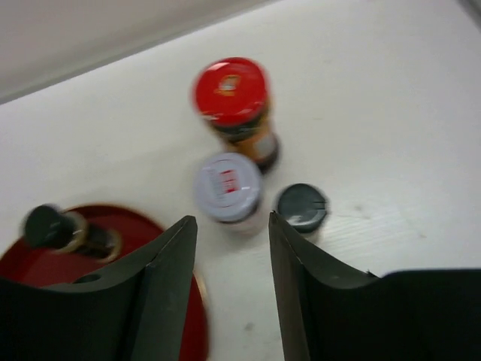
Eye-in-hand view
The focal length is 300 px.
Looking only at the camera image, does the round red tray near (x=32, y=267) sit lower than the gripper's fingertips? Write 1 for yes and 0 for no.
1.
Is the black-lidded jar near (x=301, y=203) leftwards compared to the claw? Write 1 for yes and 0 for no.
0
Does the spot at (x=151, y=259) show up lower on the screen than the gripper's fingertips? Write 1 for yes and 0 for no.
1.
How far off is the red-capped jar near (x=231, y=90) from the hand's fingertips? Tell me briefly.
Approximately 13.3cm.
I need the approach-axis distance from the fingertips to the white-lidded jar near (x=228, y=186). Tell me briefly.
Close to 8.3cm.
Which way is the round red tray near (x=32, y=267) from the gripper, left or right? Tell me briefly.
Left, no doubt.
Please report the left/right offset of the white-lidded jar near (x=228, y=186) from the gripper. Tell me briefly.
Probably 0.6cm left.
